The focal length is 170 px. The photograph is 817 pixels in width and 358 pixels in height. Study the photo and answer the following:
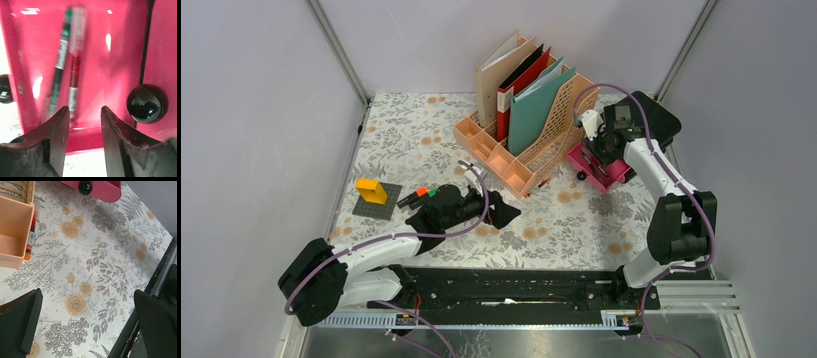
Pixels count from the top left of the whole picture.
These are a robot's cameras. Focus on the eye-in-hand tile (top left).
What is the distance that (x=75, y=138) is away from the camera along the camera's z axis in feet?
0.70

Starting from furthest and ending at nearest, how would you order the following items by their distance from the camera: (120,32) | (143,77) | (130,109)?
(120,32), (143,77), (130,109)

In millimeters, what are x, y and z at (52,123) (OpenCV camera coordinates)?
(-21, 21, 99)

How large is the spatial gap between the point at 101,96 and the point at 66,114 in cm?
8.9

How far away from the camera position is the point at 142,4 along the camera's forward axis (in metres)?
0.15

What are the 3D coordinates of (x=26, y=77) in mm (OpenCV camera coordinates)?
(-67, -12, 181)

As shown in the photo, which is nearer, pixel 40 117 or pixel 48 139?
pixel 48 139

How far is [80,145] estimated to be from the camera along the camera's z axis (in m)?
0.20

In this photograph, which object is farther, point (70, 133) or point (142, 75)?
point (70, 133)

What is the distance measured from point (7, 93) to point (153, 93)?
131 millimetres

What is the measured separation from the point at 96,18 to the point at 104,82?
2.85 inches

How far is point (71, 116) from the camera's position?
0.669ft

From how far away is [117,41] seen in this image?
0.19 m

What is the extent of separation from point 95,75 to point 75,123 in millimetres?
68

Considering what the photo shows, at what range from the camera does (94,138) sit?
0.21 m

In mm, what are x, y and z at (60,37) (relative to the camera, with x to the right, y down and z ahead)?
(-30, -53, 174)

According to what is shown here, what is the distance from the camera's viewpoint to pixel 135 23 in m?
0.18

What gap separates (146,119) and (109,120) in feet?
0.12

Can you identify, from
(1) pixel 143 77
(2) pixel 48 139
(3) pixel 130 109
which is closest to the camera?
(2) pixel 48 139

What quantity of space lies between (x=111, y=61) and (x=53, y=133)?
13.0cm

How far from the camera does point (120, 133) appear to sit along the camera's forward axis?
83 millimetres

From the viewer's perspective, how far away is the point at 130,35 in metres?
0.18

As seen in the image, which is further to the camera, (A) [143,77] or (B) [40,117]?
(B) [40,117]
